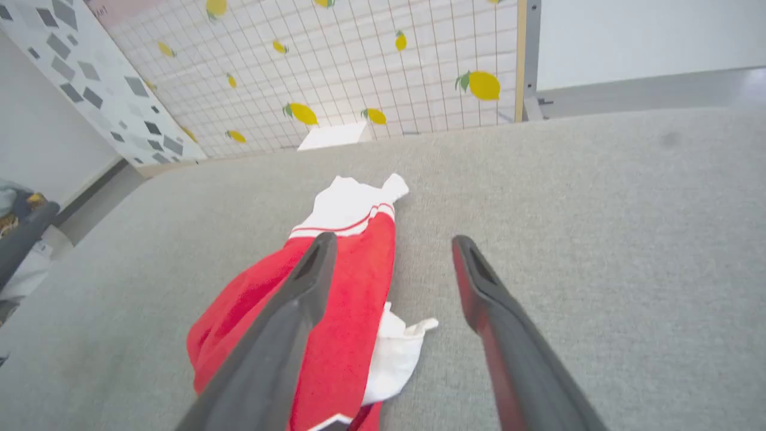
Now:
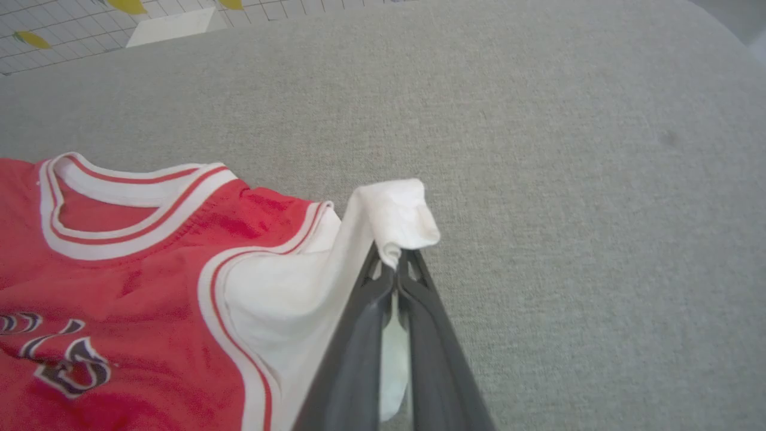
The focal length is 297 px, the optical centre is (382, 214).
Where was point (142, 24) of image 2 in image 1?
[312, 131]
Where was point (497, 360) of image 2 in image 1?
[652, 365]
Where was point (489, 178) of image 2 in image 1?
[630, 238]
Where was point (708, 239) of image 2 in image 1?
out of view
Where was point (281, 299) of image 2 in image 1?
hidden
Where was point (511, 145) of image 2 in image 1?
[645, 217]
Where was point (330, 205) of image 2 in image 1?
[505, 246]
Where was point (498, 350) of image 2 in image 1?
[652, 358]
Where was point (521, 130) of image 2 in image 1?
[652, 207]
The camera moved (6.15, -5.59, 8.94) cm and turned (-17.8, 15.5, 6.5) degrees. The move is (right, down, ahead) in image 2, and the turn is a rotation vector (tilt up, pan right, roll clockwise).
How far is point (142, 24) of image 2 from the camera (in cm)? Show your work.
Same point in image 1: (312, 131)
Lens distortion: too large to triangulate
Depth by eye ≈ 72.9 cm
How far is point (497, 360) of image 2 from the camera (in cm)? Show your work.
Same point in image 1: (652, 365)
Lens distortion: too large to triangulate
Depth by eye ≈ 13.8 cm
